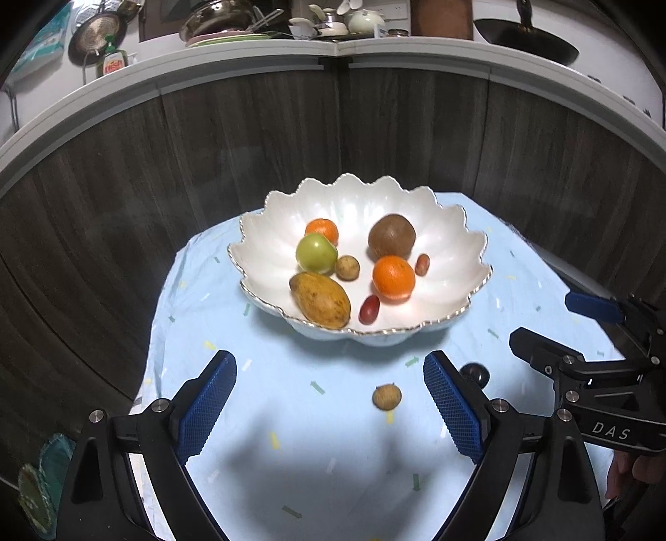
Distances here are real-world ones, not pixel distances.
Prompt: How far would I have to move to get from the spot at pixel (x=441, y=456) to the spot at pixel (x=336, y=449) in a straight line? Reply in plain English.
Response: I'd say 3.4in.

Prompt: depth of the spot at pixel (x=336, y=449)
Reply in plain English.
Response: The depth is 6.6in.

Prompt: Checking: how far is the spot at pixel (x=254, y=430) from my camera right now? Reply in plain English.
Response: 7.0in from the camera.

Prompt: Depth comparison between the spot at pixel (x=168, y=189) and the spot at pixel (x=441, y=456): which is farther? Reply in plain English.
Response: I'd go with the spot at pixel (x=168, y=189).

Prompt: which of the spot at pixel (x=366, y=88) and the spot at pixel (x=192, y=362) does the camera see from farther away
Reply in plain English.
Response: The spot at pixel (x=366, y=88) is further away.

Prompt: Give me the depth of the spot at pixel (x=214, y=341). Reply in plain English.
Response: 9.5in, roughly.

